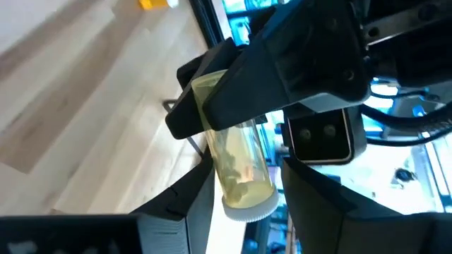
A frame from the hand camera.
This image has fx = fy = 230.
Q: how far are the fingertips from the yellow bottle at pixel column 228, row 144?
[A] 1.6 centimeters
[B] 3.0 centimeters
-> [A]
